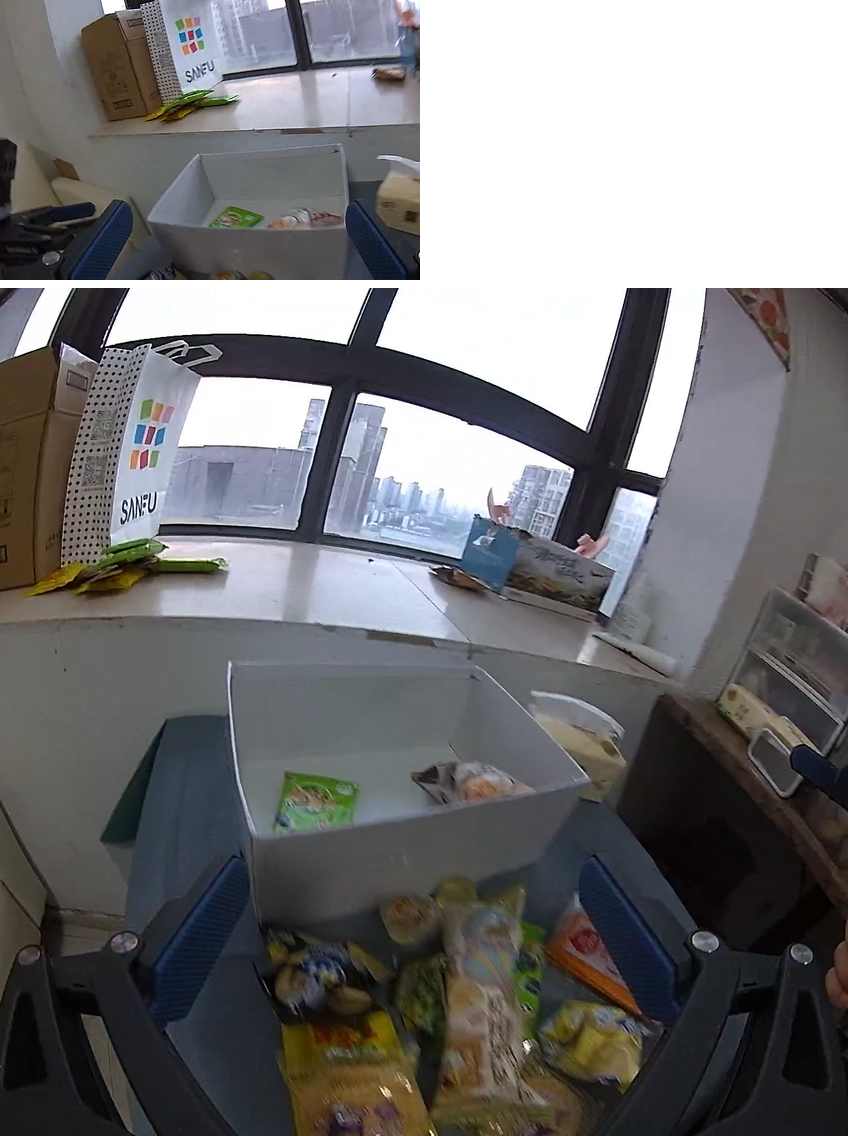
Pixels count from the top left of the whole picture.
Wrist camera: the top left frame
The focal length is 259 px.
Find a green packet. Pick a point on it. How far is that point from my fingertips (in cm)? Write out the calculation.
Where the fingertips would meet: at (238, 199), depth ≈ 12.9 cm
Green packet: at (235, 217), depth ≈ 47.7 cm
Forward = object depth - fingertip depth = 47.7 - 12.9 = 34.8 cm
Right of the fingertips ≈ -0.4 cm
Down from the fingertips ≈ 13.6 cm
Distance = √(forward² + right² + down²) = √(34.8² + (-0.4)² + 13.6²) = 37.4 cm
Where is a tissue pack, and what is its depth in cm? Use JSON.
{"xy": [415, 203], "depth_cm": 30.9}
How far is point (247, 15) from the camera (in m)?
1.038
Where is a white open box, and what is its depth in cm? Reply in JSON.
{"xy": [253, 251], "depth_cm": 31.8}
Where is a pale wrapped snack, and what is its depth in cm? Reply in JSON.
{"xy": [302, 219], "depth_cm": 33.3}
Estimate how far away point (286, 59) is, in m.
1.053
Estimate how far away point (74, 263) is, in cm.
6.3
